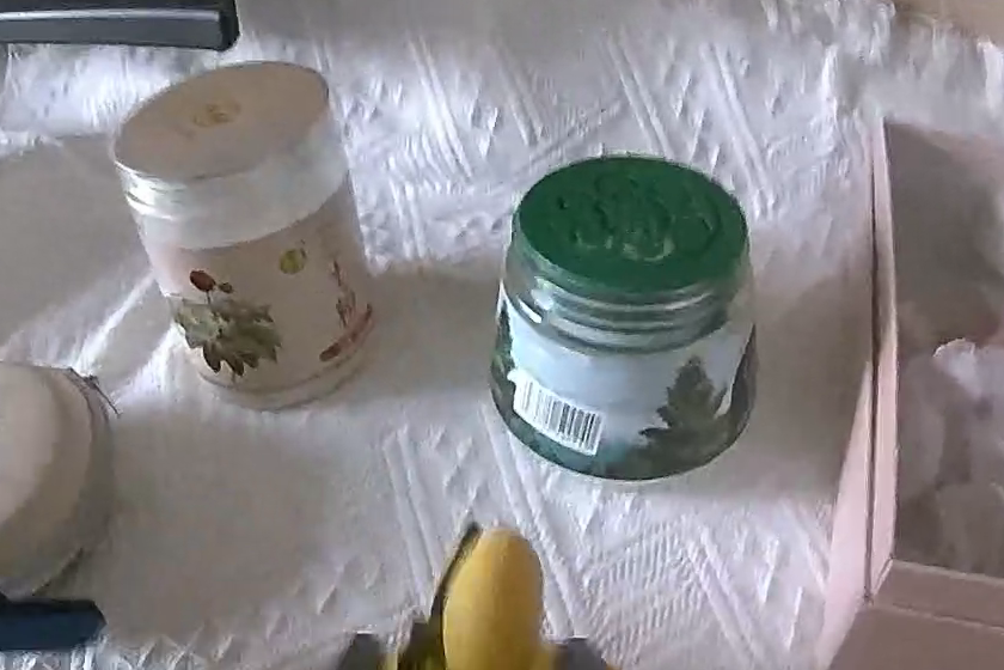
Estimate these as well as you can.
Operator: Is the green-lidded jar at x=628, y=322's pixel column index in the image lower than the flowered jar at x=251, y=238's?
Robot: no
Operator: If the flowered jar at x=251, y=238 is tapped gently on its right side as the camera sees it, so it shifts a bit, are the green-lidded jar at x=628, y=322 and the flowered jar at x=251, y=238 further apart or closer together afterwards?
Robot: further apart
